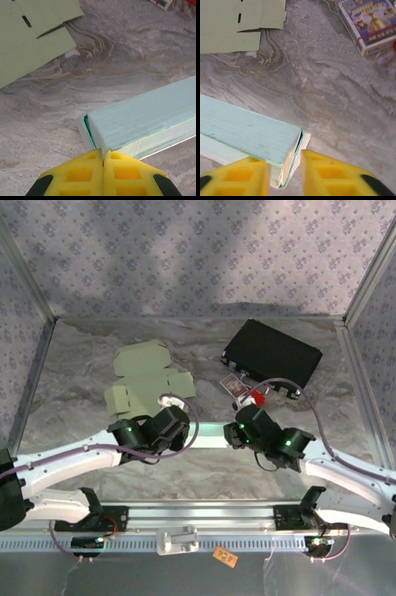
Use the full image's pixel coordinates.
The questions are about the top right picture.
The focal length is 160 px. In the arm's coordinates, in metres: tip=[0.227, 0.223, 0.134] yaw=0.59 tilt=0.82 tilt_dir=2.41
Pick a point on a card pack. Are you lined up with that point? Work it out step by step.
Card pack: at (373, 22)
Where the gripper would land, going straight down: (285, 158)
Offset right in the picture ≈ 0.101 m
Offset up in the picture ≈ 0.167 m
Picture right, in the arm's axes = (cos(yaw), sin(yaw)) = (cos(0.59), sin(0.59)) = (0.831, 0.556)
Picture up, in the arm's axes = (-sin(yaw), cos(yaw)) = (-0.556, 0.831)
Move = offset right * picture right + offset up * picture up = 0.101 * (0.831, 0.556) + 0.167 * (-0.556, 0.831) = (-0.009, 0.195) m
Goal = tip + move = (0.227, 0.223) + (-0.009, 0.195) = (0.218, 0.418) m
Length of the move = sqrt((-0.009)^2 + 0.195^2) = 0.195 m
Lined up (within 0.02 m)? 0.195 >= 0.02, so no
